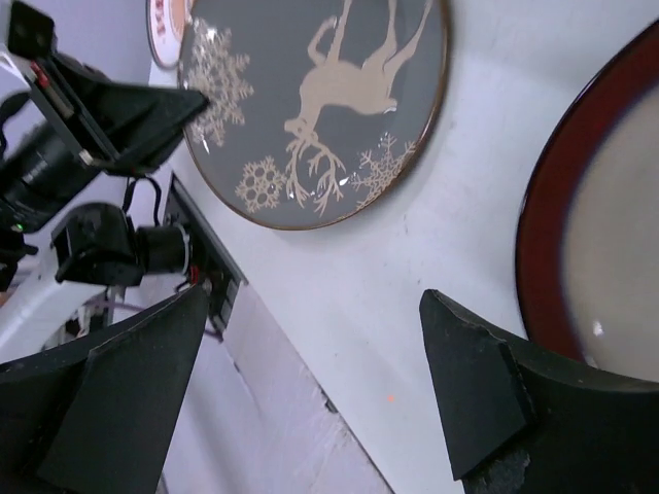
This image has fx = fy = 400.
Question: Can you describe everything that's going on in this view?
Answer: A camera looks down past two dark gripper fingers at a white tabletop. A grey plate decorated with a reindeer and snowflakes sits near the top, and part of a pale dish with a dark reddish-brown rim shows on the right. On the left, another black robot gripper reaches in near the edge of the decorated plate.

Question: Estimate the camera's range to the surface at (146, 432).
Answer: 0.102 metres.

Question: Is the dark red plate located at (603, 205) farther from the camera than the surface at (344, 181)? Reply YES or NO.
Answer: NO.

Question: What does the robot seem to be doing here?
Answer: It seems to be handling or arranging plates on a white table.

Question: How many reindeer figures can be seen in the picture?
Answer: Just one.

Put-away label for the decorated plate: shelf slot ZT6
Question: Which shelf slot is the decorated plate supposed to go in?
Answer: Slot ZT6

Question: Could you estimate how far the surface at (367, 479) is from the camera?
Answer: 0.291 metres.

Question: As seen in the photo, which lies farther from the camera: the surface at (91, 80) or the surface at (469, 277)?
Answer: The surface at (91, 80).

